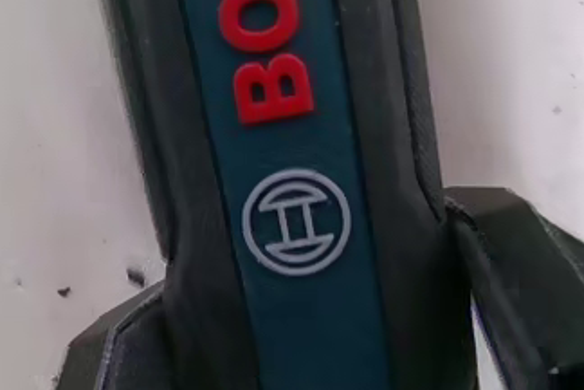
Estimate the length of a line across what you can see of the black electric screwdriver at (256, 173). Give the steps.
Actual size: about 3.2 cm
Edges: (148, 191), (435, 144)
Apparent size = sqrt((435 - 148)^2 + (191 - 144)^2) = 291 px
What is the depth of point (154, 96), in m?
0.07
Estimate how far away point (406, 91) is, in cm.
7.4
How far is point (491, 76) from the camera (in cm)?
10.3
